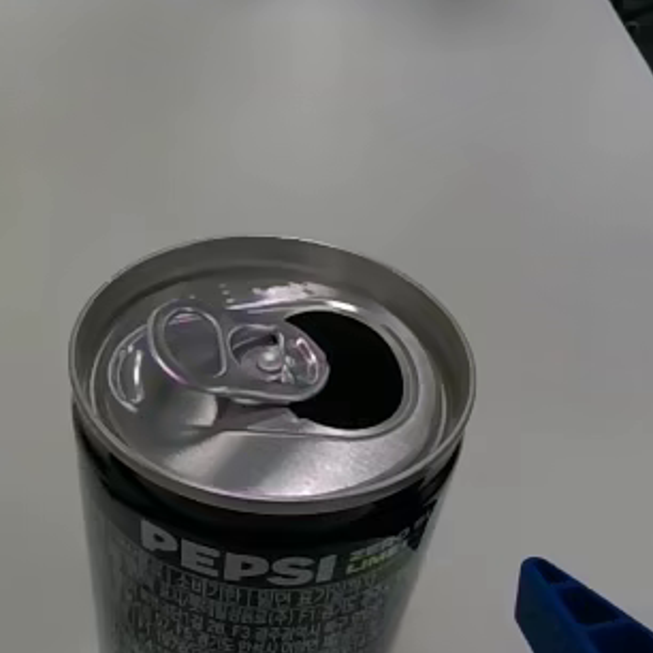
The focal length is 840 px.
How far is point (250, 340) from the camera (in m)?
0.112
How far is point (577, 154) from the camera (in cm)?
38.0
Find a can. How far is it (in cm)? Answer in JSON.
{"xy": [267, 521], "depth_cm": 9.4}
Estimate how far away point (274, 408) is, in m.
0.104
